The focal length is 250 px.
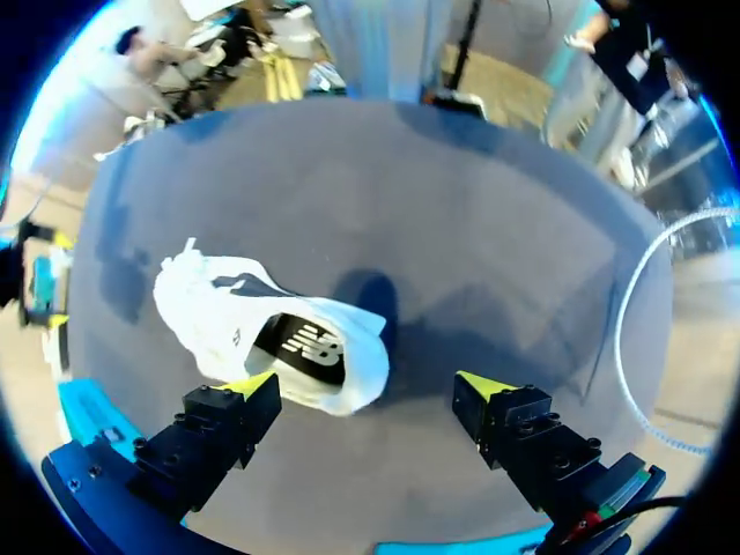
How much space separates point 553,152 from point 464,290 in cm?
28.1

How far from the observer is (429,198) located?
259 mm

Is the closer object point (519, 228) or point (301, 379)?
point (301, 379)

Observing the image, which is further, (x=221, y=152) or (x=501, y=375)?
(x=221, y=152)

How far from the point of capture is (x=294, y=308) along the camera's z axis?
170mm

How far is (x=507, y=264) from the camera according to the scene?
0.25m

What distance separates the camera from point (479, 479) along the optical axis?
0.21 metres

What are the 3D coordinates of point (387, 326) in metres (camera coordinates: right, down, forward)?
(0.021, 0.044, 0.248)

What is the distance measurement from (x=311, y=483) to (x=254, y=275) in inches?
10.84

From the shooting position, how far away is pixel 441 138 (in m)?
0.27

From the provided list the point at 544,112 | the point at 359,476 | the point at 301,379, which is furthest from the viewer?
the point at 544,112

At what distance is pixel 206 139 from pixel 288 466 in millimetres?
515

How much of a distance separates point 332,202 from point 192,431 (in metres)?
0.26

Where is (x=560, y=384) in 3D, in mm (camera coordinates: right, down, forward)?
(249, 131, 223)

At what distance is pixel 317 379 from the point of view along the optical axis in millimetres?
207

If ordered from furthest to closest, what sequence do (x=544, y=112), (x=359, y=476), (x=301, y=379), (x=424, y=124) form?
(x=544, y=112) → (x=424, y=124) → (x=359, y=476) → (x=301, y=379)

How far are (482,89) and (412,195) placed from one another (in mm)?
1628

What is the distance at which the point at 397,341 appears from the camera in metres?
0.25

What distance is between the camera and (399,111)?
275mm

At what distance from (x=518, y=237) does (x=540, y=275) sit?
0.05 m

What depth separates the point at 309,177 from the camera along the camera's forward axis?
272 mm

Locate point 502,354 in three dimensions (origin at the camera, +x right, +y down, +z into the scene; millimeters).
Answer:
(150, 79, 236)

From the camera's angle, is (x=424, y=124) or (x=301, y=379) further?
(x=424, y=124)
